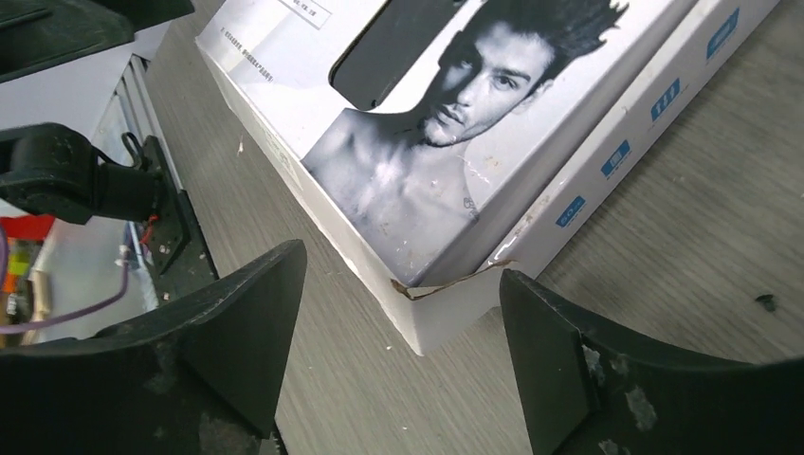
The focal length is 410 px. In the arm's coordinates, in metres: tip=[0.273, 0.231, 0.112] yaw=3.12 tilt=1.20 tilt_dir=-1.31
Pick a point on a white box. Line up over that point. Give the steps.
White box: pixel (430, 312)
Going straight down, the gripper lands at: (395, 275)
Offset right in the picture ~ 0.006 m
Offset up in the picture ~ -0.013 m
Picture right, in the arm's axes = (cos(yaw), sin(yaw)) = (cos(3.12), sin(3.12)) = (-1.000, 0.022)
Picture up, in the arm's axes = (-sin(yaw), cos(yaw)) = (-0.022, -1.000)
Move = offset right * picture right + offset up * picture up = 0.006 * (-1.000, 0.022) + (-0.013) * (-0.022, -1.000) = (-0.006, 0.013) m
New position = tip + move = (0.273, 0.231) + (-0.006, 0.013) = (0.267, 0.244) m
Length of the move = sqrt((-0.006)**2 + 0.013**2) = 0.014 m
Lined up already (within 0.02 m)? 0.014 < 0.02, so yes
